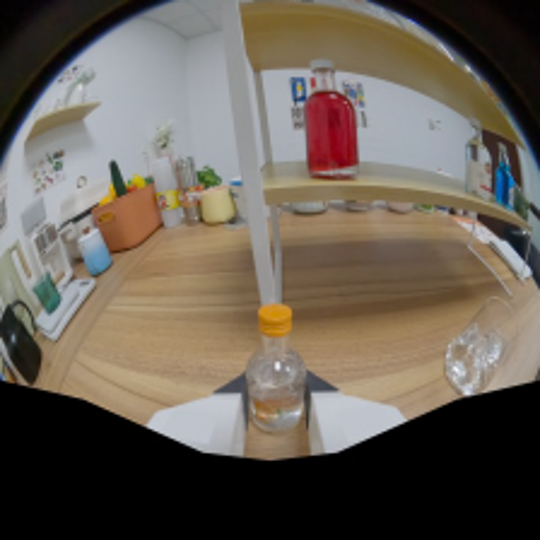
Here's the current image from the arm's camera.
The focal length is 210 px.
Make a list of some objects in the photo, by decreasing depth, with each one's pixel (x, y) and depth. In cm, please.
yellow pot: [215, 203], 51.1 cm
orange basket: [124, 222], 44.5 cm
wooden shelf: [283, 184], 12.4 cm
red liquid glass bottle: [329, 114], 10.3 cm

